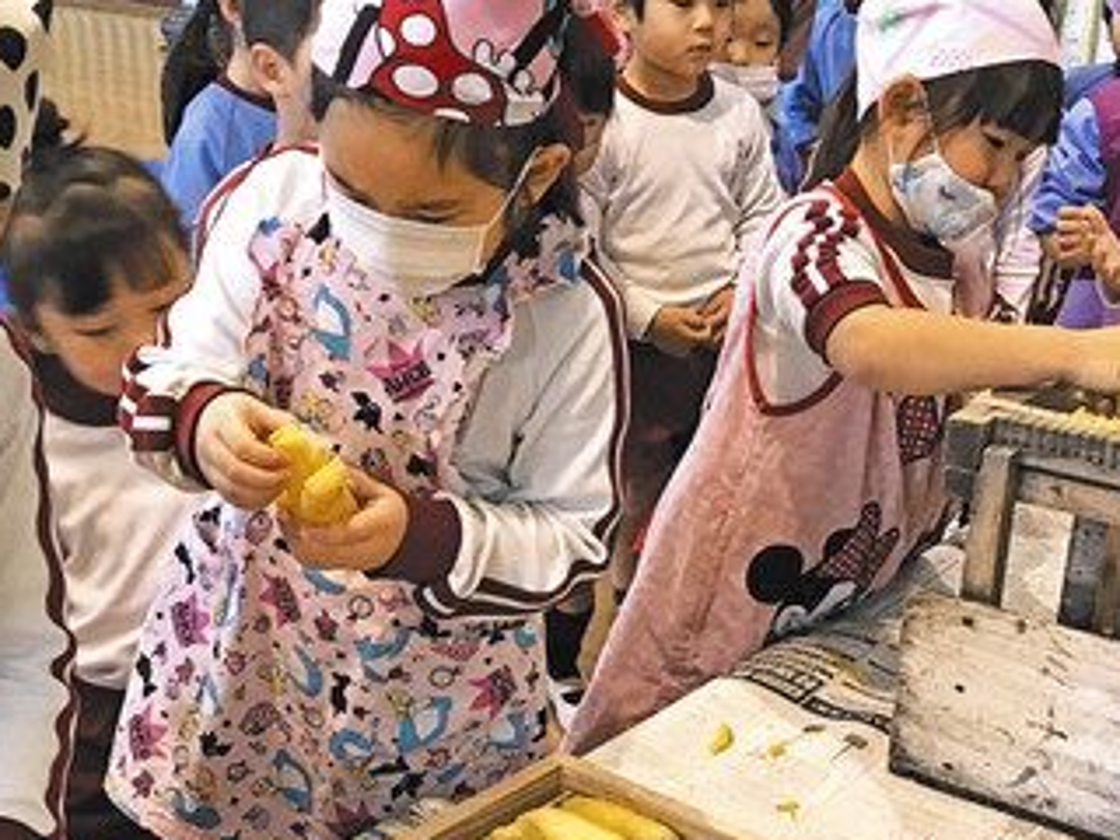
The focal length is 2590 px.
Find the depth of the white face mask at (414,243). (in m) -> 1.63 m
